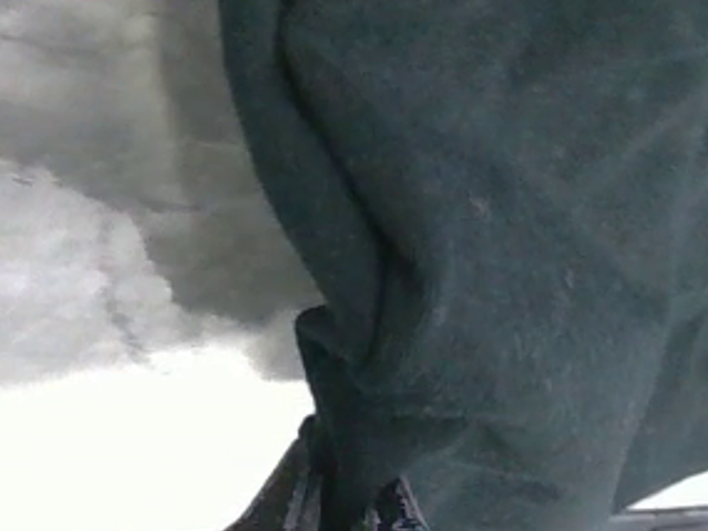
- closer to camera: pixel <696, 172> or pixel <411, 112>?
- Pixel <411, 112>
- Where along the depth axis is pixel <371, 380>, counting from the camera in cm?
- 15.2 cm
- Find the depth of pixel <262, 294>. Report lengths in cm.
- 16.0 cm
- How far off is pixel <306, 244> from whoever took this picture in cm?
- 14.1 cm
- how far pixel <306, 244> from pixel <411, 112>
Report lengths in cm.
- 2.5 cm
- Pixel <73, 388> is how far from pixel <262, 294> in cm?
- 3.3 cm
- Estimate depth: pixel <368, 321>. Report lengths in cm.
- 14.9 cm
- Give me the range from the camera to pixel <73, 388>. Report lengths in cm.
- 15.5 cm
